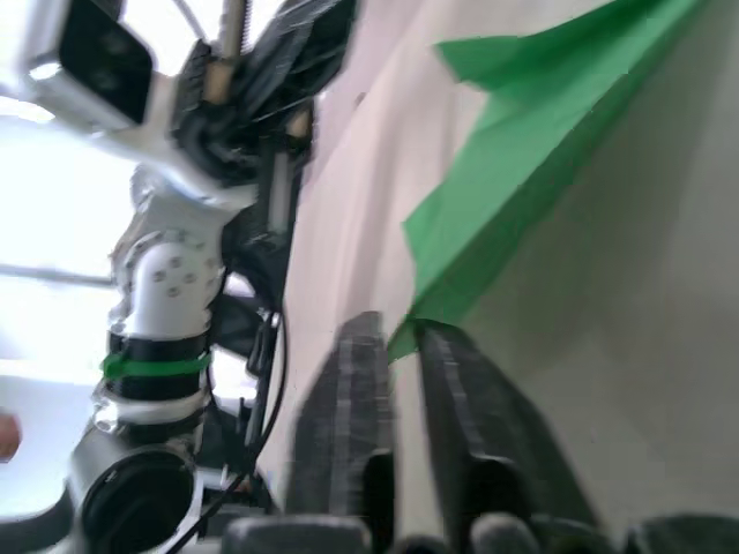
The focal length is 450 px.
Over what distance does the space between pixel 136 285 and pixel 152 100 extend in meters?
0.105

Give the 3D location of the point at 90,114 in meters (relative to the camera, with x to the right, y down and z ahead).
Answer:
(-0.105, -0.060, 0.168)

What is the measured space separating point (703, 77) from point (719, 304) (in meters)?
0.054

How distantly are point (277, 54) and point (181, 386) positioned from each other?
198 millimetres

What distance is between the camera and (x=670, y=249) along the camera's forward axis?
10.4cm

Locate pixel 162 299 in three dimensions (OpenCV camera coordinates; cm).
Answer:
(-11.5, 1.4, 25.0)

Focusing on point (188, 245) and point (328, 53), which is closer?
point (328, 53)

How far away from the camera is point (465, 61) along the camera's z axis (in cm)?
19.4

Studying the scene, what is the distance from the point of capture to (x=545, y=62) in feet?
0.529

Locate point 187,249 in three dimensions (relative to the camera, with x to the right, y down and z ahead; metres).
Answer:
(-0.102, -0.013, 0.253)

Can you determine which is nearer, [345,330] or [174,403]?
[345,330]

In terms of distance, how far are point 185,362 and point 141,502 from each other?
0.082 metres

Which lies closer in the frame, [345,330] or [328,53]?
[345,330]

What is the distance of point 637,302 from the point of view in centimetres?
10.9

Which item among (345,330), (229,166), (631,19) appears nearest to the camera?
(345,330)

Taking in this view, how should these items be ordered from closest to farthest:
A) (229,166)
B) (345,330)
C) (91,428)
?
(345,330) → (229,166) → (91,428)

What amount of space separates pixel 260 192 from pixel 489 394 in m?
0.144

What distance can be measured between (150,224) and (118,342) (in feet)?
0.226

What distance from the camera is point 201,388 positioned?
0.924 ft

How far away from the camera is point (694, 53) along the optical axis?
0.108 meters

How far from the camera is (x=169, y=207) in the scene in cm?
24.6

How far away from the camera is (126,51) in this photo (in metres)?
0.169

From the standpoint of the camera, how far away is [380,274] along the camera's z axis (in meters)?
0.306
